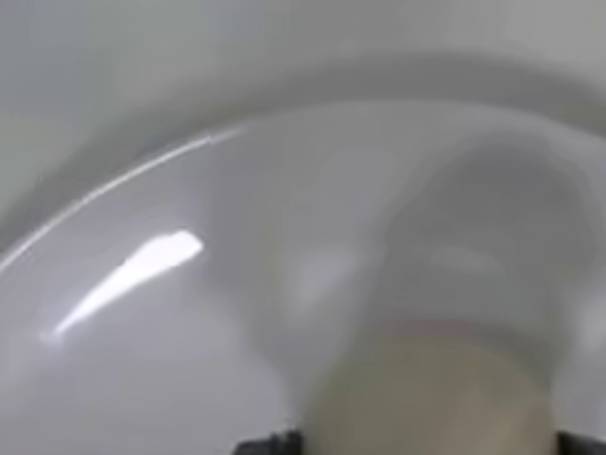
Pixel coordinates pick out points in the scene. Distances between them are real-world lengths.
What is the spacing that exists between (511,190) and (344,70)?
67 mm

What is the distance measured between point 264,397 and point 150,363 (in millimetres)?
34

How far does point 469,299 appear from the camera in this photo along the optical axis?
248 mm

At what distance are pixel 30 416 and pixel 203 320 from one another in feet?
0.178

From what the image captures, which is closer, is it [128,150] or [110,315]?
[110,315]

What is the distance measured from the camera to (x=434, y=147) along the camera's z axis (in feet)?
0.789

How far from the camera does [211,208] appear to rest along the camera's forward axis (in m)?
0.248

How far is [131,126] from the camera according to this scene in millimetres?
277

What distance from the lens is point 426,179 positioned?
24.3cm

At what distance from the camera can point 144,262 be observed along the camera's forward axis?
0.818ft

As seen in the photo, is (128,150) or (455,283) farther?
(128,150)

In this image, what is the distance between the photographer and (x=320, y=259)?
251 mm

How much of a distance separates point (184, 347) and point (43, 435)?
46mm

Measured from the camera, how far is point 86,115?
0.916 ft

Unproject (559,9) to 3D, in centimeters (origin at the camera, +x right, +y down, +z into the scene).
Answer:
(8.0, -6.8, 26.5)

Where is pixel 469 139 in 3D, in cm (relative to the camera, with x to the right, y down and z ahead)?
(4.6, -2.4, 23.8)

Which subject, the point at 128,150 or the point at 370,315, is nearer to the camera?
the point at 370,315

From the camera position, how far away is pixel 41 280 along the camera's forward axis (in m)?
0.246

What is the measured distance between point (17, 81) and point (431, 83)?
130 mm

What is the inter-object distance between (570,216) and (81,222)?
0.443ft

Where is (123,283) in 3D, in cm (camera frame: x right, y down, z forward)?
(-4.9, 1.6, 25.0)
